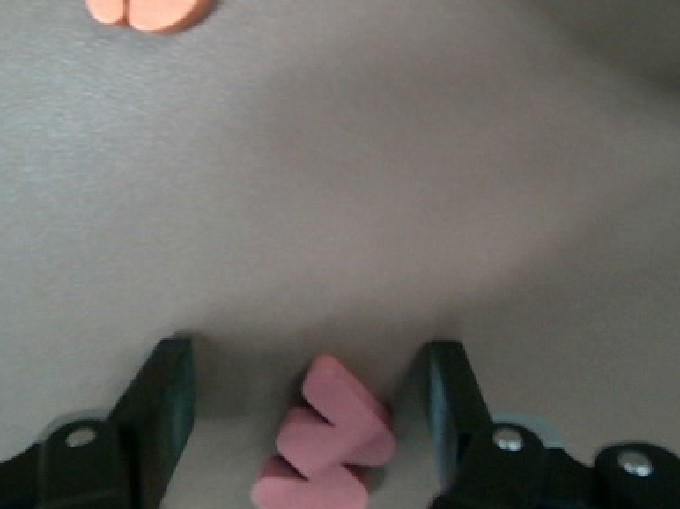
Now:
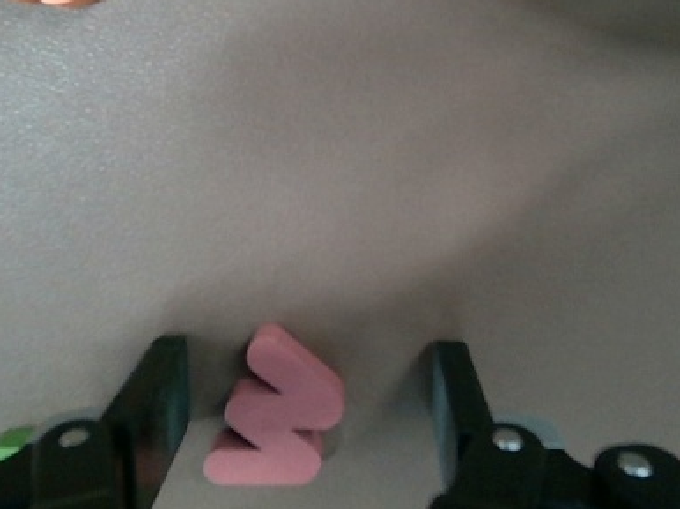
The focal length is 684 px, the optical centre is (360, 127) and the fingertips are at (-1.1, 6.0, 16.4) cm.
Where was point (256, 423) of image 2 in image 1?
[306, 453]
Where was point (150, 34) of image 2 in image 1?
[233, 64]
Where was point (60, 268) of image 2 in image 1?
[127, 284]
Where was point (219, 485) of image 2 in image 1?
out of view
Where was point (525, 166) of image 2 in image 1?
[561, 202]
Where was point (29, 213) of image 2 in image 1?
[101, 229]
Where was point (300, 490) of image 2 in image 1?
out of view
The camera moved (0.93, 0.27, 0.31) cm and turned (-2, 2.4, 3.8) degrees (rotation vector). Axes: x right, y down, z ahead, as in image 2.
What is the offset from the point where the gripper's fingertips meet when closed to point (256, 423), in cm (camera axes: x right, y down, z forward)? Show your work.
Same point in image 1: (306, 453)
Lens distortion: small
Without the rotation = (306, 453) rotated by (2, -2.4, -3.8) degrees = (299, 429)
Shift in x = 299 - 256 = 43 px
Pixels from centre = 299 - 360 = -61 px
Depth = (focal length * move right - pixels from centre * move ahead) / shift = (684 * 0.93 - (-61) * 0.31) / 43 = (636.12 - (-18.91)) / 43 = 655.03 / 43 = 15.2 cm
Right of the camera = (x - centre x) * depth / focal length = (256 - 360) * 15.2 / 684 = -2.3 cm
Down from the camera = (y - centre y) * depth / focal length = (423 - 127) * 15.2 / 684 = 6.6 cm
From the fingertips = (right, down, depth) - fingertips = (-2.3, 6.6, 15.2) - (-1.1, 6.0, 16.4) = (-1.2, 0.6, -1.2) cm
Would the fingertips close on that exact spot? yes
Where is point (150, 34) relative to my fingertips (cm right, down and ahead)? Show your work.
Same point in image 1: (233, 64)
Lens distortion: small
Without the rotation = (233, 64) rotated by (2, -2.4, -3.8) degrees = (198, 49)
Shift in x = 198 - 150 = 48 px
Pixels from centre = 198 - 360 = -162 px
Depth = (focal length * move right - pixels from centre * move ahead) / shift = (684 * 0.93 - (-162) * 0.31) / 48 = (636.12 - (-50.22)) / 48 = 686.34 / 48 = 14.3 cm
Right of the camera = (x - centre x) * depth / focal length = (150 - 360) * 14.3 / 684 = -4.4 cm
Down from the camera = (y - centre y) * depth / focal length = (34 - 127) * 14.3 / 684 = -1.9 cm
From the fingertips = (right, down, depth) - fingertips = (-4.4, -1.9, 14.3) - (-1.1, 6.0, 16.4) = (-3.3, -7.9, -2.1) cm
Would the fingertips close on that exact spot? no
